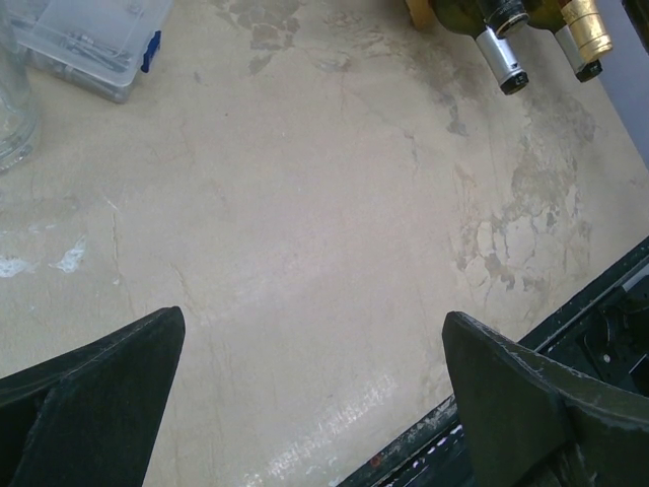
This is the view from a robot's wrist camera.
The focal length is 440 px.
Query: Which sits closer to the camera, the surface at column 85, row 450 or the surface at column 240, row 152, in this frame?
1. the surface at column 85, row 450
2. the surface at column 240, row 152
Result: 1. the surface at column 85, row 450
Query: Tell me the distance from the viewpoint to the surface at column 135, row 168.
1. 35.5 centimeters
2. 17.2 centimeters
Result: 1. 35.5 centimeters
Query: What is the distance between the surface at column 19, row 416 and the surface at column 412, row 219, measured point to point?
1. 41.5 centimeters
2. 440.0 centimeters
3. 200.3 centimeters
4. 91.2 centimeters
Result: 1. 41.5 centimeters
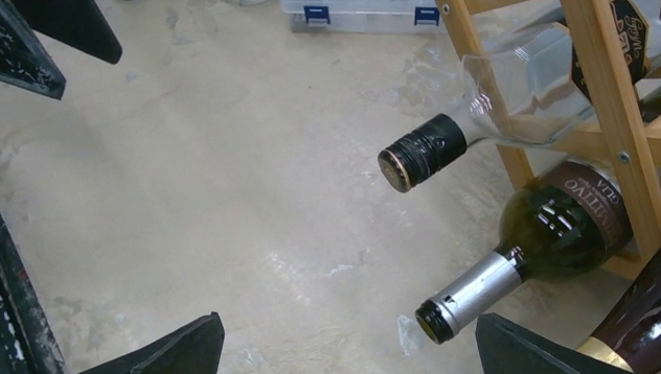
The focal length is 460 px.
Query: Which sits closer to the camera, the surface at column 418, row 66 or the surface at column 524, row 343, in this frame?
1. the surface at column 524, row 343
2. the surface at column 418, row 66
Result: 1. the surface at column 524, row 343
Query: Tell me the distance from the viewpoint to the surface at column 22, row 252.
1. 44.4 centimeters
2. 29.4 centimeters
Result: 1. 44.4 centimeters
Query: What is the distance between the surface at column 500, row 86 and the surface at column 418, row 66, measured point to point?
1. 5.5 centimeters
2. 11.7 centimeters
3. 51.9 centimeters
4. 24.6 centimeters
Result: 4. 24.6 centimeters
